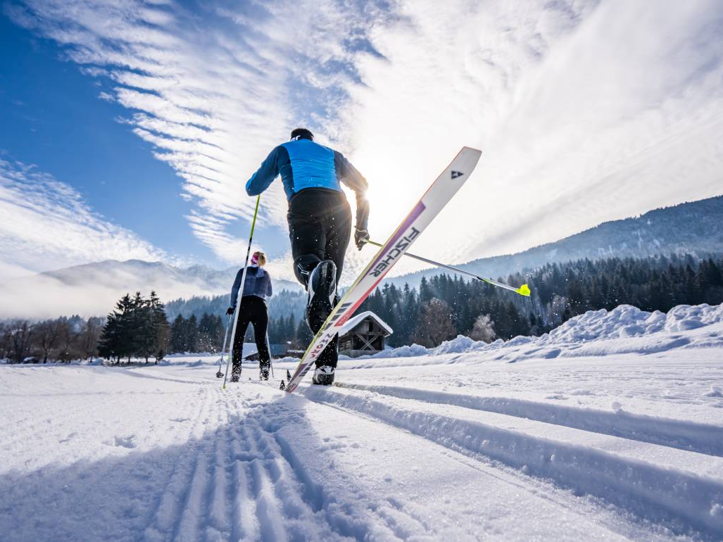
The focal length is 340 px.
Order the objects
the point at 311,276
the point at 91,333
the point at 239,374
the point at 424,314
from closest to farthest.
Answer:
the point at 311,276 → the point at 239,374 → the point at 424,314 → the point at 91,333

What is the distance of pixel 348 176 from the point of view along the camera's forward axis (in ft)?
13.2

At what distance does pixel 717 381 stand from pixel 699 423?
5.30ft

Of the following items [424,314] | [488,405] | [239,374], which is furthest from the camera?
[424,314]

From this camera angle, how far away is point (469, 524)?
2.52ft

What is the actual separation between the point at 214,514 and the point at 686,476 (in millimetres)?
1166

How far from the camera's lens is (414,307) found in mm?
70169

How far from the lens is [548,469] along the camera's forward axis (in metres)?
1.08

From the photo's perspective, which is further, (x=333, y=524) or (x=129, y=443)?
(x=129, y=443)

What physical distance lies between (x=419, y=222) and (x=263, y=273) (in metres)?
4.28

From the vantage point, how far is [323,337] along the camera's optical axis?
9.97 feet

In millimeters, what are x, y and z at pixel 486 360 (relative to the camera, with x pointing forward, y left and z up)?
(7616, -2705, -1958)

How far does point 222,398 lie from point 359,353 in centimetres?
2772

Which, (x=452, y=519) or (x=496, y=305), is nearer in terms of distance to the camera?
(x=452, y=519)

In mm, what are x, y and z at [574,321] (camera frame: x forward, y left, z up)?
(11855, -7158, -1693)

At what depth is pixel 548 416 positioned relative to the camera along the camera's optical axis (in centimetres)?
170

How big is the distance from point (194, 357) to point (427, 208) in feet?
160

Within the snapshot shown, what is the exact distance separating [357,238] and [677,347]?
16.4 feet

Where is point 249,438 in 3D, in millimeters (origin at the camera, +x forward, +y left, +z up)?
(1549, 512, -760)

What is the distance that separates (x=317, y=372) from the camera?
3.54 metres

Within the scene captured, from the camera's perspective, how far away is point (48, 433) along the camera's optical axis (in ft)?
4.36

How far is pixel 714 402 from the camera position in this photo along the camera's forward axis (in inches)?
69.9

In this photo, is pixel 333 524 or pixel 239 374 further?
pixel 239 374
